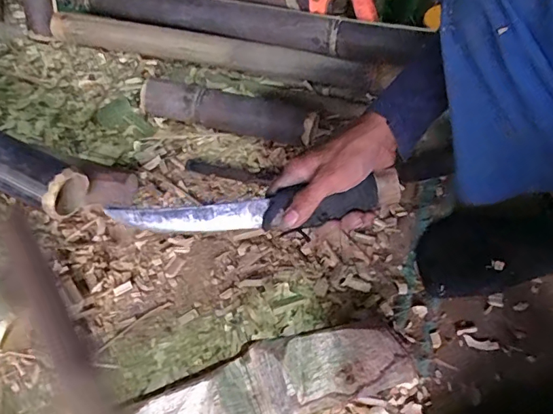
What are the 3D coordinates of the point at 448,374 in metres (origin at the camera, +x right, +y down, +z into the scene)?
(0.193, 0.189, 0.519)

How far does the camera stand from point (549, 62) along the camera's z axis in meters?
0.281

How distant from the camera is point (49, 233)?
23.88 inches

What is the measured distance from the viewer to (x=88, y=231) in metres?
0.610

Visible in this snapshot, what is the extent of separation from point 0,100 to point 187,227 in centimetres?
45.9

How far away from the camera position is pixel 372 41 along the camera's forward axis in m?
0.682

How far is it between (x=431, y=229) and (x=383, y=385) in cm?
23.4

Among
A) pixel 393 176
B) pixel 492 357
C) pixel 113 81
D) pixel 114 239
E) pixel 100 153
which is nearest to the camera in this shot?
pixel 393 176

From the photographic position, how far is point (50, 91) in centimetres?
74.4

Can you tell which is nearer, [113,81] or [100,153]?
[100,153]

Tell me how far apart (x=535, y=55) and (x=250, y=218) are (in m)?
0.297

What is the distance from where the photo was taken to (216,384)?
45.5cm

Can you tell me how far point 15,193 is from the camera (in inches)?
21.05

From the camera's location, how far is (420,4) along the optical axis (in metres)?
0.727

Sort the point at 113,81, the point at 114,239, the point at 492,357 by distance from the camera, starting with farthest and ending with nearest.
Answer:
the point at 113,81
the point at 114,239
the point at 492,357

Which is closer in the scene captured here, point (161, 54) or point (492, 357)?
point (492, 357)

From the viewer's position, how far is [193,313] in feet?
1.833

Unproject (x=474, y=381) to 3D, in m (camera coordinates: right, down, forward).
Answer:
(0.221, 0.195, 0.516)

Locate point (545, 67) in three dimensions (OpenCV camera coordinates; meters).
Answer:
(0.166, -0.086, 0.284)

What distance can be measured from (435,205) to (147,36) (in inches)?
21.15

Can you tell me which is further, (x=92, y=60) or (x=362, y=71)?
(x=92, y=60)

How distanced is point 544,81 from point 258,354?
0.354 meters

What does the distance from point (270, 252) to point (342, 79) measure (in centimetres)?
31.3
